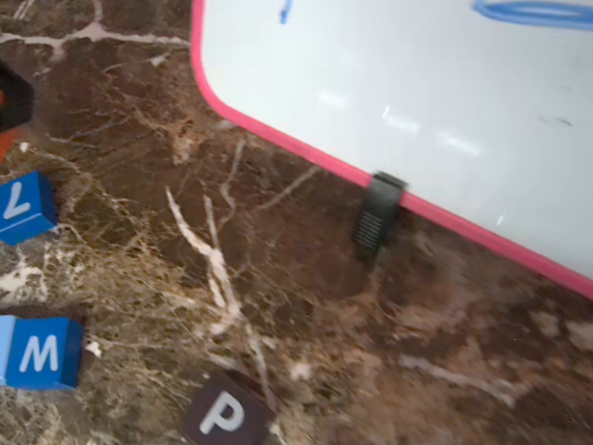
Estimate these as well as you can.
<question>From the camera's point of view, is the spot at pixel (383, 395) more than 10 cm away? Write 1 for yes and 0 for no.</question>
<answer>1</answer>
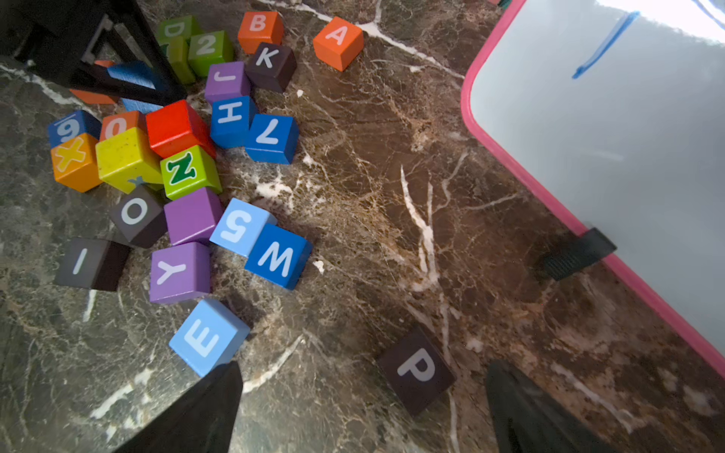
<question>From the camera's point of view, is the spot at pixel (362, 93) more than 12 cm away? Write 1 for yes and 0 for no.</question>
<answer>1</answer>
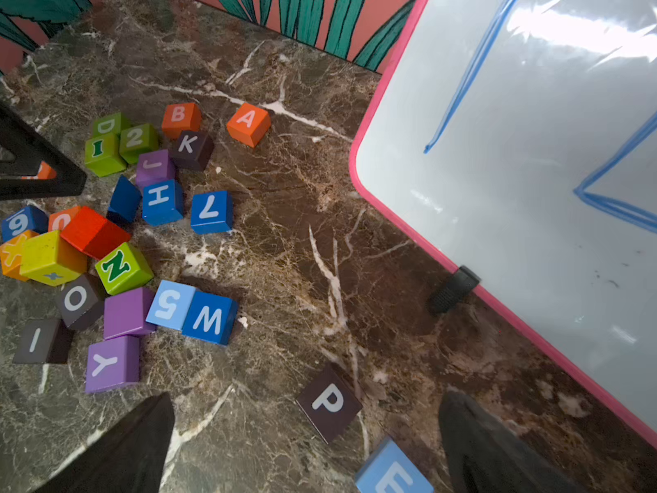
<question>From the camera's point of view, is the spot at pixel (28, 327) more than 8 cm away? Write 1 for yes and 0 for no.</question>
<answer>1</answer>
